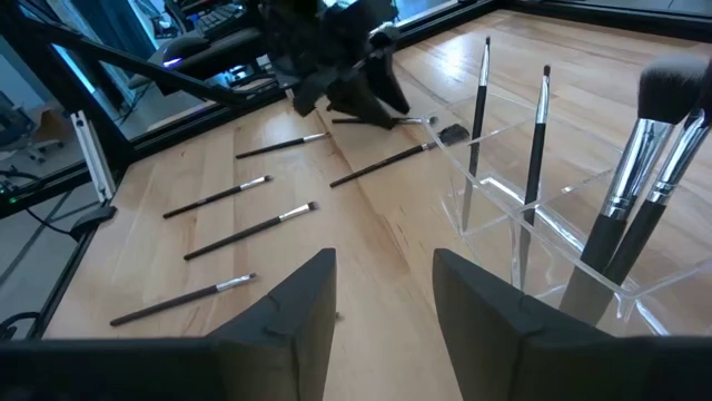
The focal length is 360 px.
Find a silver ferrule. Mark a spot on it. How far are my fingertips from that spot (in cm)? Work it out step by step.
Where the fingertips would meet: at (387, 264), depth ~ 10.9 cm
Silver ferrule: at (651, 131), depth ~ 15.9 cm
Forward = object depth - fingertip depth = 15.9 - 10.9 = 5.0 cm
Right of the fingertips ~ 12.3 cm
Down from the fingertips ~ -5.0 cm
Distance = sqrt(forward**2 + right**2 + down**2) = sqrt(5.0**2 + 12.3**2 + (-5.0)**2) = 14.2 cm
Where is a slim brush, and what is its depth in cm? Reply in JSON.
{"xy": [481, 100], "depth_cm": 26.6}
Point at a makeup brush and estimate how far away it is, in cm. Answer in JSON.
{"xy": [453, 134], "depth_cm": 38.4}
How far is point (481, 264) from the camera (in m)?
0.251
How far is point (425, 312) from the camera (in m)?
0.236
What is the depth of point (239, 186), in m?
0.436
